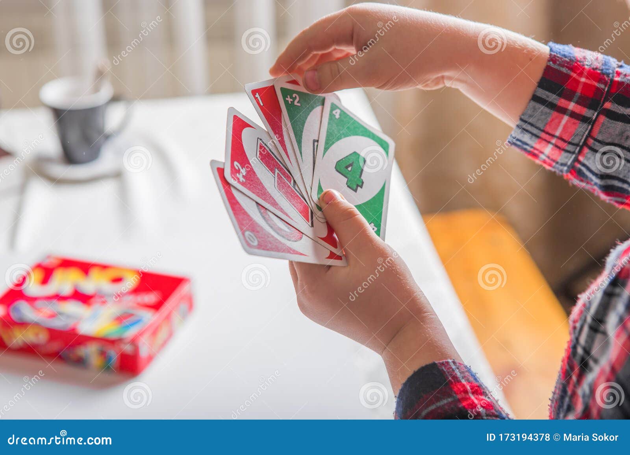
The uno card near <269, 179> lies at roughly 21.7 in from the camera.
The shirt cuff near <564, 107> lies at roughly 23.3 in from the camera.
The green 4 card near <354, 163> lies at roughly 24.3 in from the camera.
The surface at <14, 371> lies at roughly 23.7 in from the camera.
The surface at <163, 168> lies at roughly 32.0 in from the camera.
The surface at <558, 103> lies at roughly 23.4 in from the camera.
